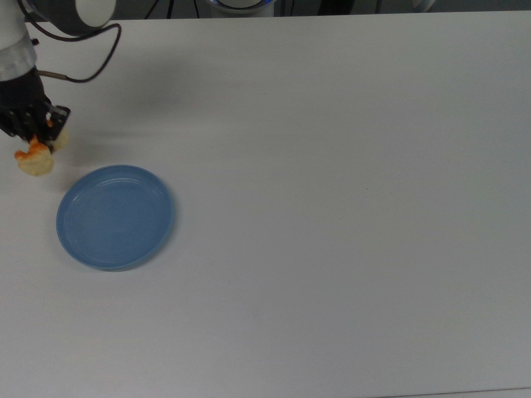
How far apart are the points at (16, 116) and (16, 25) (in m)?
0.16
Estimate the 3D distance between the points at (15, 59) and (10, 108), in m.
0.09
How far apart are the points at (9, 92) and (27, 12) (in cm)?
11.1
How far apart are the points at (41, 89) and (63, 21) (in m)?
0.16
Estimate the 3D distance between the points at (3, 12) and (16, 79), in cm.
10.7
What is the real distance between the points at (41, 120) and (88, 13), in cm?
23.0
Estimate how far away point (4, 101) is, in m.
0.70
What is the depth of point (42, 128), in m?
0.78
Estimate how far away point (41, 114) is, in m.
0.75
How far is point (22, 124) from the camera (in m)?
0.77
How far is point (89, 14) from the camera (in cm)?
60.8
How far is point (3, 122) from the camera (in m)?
0.77
